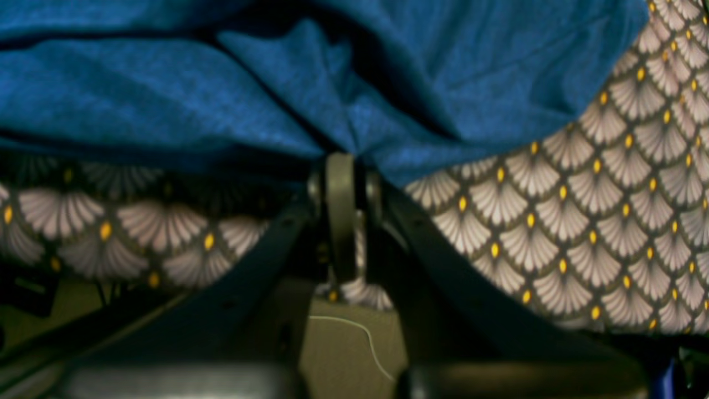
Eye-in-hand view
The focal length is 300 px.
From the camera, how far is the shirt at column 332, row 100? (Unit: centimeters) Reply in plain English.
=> Its depth is about 11.5 cm.
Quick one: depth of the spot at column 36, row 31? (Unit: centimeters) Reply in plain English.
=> Close to 10.6 cm.
